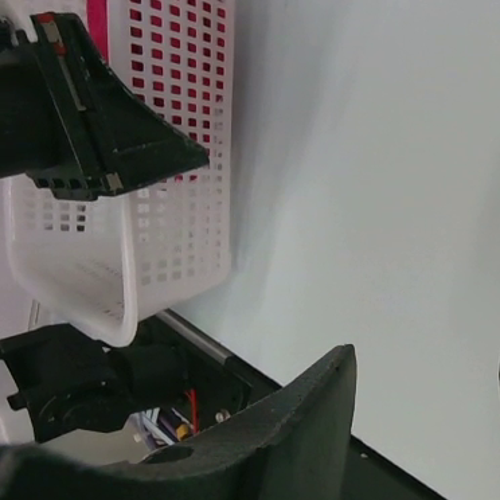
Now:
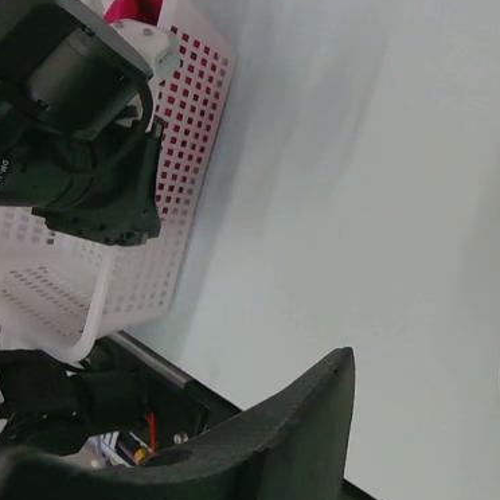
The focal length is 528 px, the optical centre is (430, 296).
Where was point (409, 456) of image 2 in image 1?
[469, 445]
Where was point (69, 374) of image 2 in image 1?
[105, 350]
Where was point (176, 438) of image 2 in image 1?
[218, 416]
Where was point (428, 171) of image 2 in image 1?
[492, 128]
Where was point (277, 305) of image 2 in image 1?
[322, 279]
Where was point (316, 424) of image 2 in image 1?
on the gripper
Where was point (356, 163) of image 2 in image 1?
[409, 120]
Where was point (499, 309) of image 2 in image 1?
out of view
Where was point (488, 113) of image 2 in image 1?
out of view
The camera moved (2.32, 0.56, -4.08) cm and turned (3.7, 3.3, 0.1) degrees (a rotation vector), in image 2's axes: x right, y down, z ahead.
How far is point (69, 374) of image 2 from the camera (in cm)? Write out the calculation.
Same point in image 1: (105, 350)
Lens distortion: too large to triangulate
Depth by eye ≈ 49.2 cm
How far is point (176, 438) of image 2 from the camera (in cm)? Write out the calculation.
Same point in image 1: (218, 416)
Lens distortion: small
Corrected for the turn = (218, 416) rotated by (-3.7, -3.3, -0.1) degrees = (178, 456)
Shift in y = 456 - 438 = 18 px
Pixels from centre = 456 - 296 = 160 px
Depth = (focal length · move down - pixels from centre · move ahead) / shift = (528 · 0.56 - 160 · (-4.08)) / 18 = (295.68 - (-652.8)) / 18 = 948.48 / 18 = 52.7 cm
